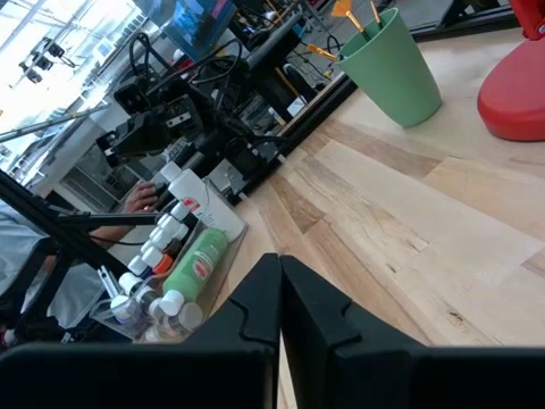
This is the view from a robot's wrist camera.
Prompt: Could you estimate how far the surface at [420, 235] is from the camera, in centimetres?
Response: The camera is 33.5 cm from the surface at [420, 235].

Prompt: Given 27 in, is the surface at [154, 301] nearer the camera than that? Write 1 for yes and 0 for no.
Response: 1

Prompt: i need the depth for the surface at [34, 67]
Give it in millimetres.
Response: The camera is 4124 mm from the surface at [34, 67].

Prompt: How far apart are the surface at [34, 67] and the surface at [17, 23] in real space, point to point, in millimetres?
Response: About 481 mm.

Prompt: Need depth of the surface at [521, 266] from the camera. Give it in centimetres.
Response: About 25.2 cm from the camera.

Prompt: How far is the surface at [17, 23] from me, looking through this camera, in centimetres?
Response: 396.1 cm from the camera.

